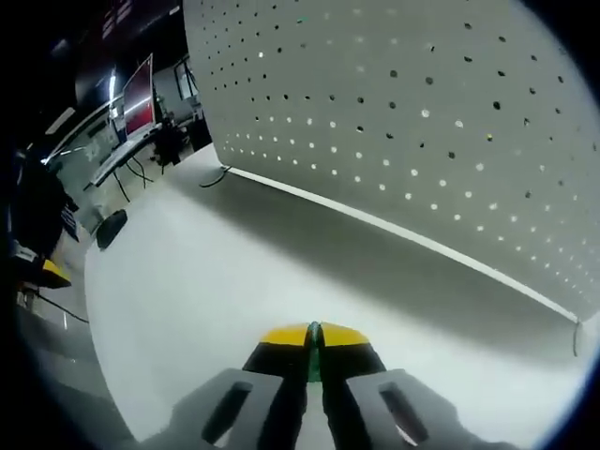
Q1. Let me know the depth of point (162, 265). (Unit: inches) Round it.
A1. 8 in.

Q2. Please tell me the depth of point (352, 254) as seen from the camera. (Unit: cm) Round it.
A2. 19 cm.

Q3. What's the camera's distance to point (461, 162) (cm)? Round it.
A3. 11 cm.

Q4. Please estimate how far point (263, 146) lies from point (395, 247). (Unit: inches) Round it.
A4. 8 in.

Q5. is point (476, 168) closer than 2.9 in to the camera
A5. No.

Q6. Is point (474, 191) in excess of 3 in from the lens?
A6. Yes.

